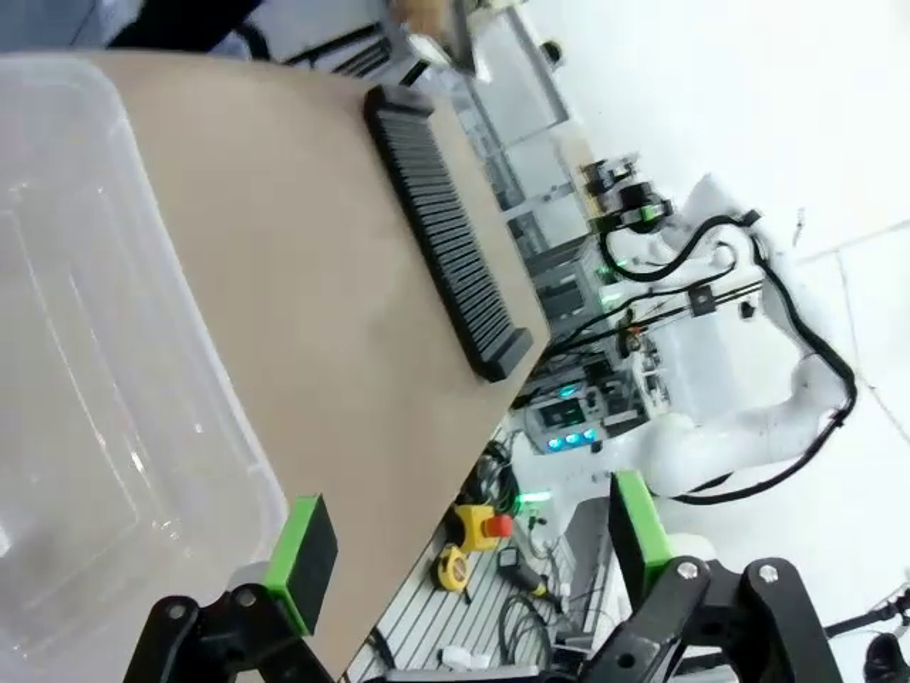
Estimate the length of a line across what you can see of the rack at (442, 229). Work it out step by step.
True span ≈ 48.0 cm
Edges: (387, 88), (510, 373)
Span in pixels = √((510 - 387)² + (373 - 88)²) = 310 px
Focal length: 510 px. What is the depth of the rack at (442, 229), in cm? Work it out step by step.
Depth = focal length × true span / span in pixels = 510 × 48.0 / 310 = 79.0 cm
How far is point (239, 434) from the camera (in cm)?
27.7
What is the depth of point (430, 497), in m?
0.59
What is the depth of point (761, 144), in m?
3.39
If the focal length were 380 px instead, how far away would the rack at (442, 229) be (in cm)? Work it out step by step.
Depth = focal length × true span / span in pixels = 380 × 48.0 / 310 = 58.8 cm
